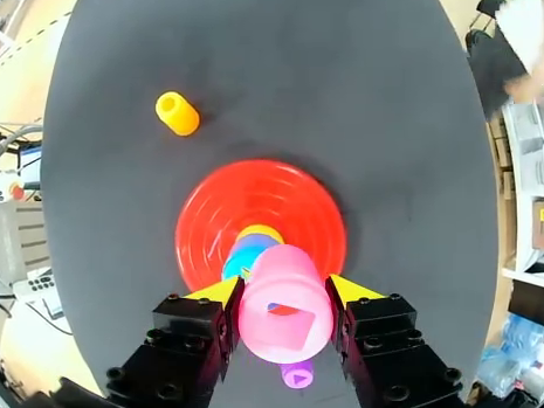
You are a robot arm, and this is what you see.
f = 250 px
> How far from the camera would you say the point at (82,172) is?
24.8 cm.
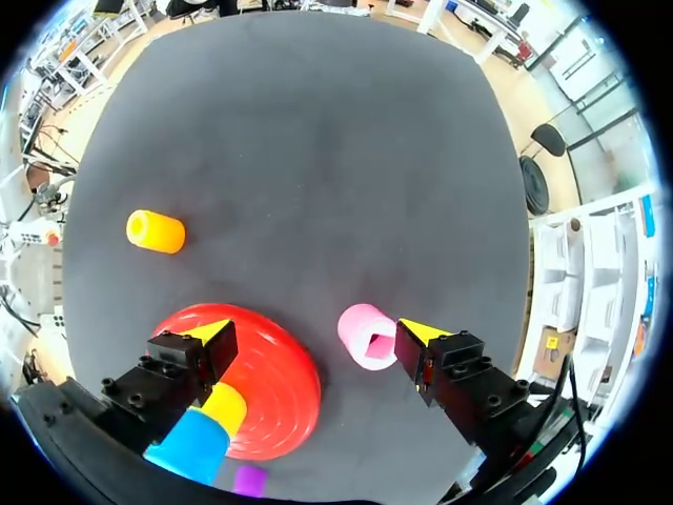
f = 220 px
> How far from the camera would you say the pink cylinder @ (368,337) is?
12.5 cm.
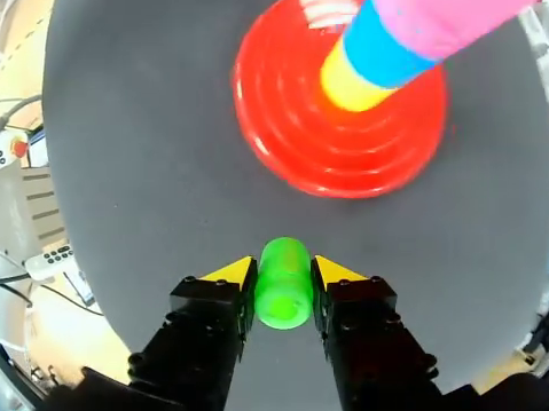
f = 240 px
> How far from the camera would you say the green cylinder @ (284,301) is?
9.6 cm.
